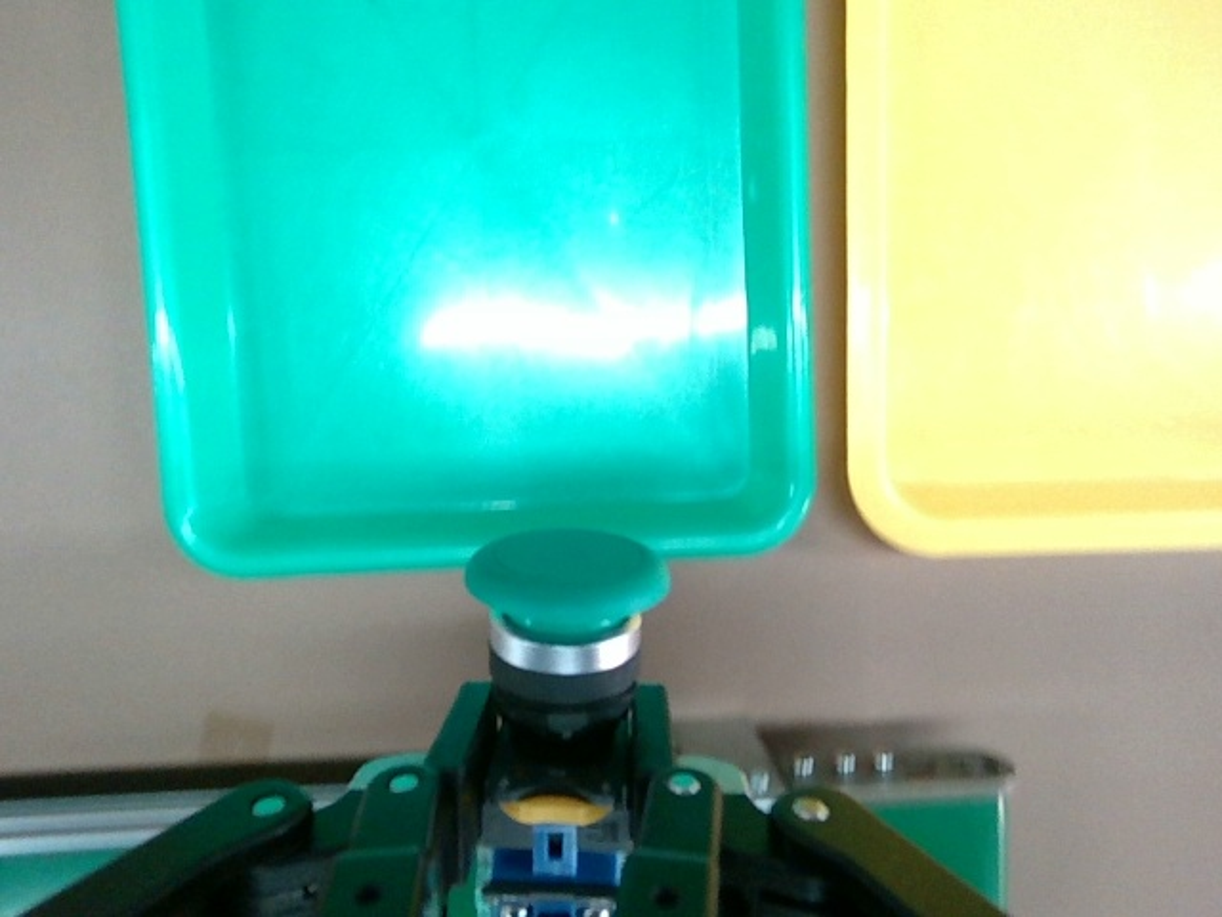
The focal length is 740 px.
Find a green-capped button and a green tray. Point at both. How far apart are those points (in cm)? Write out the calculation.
Green-capped button: at (558, 583), depth ~ 13.5 cm
Green tray: at (478, 277), depth ~ 29.9 cm
Offset across the image ~ 10.7 cm
Depth offset = 29.9 - 13.5 = 16.4 cm
Total distance = sqrt(offset across the image**2 + depth offset**2) = sqrt(10.7**2 + 16.4**2) = 19.6 cm
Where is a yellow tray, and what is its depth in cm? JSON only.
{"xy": [1037, 138], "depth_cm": 29.9}
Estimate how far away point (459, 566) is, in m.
0.290
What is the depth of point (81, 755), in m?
0.314
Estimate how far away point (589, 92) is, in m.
0.294
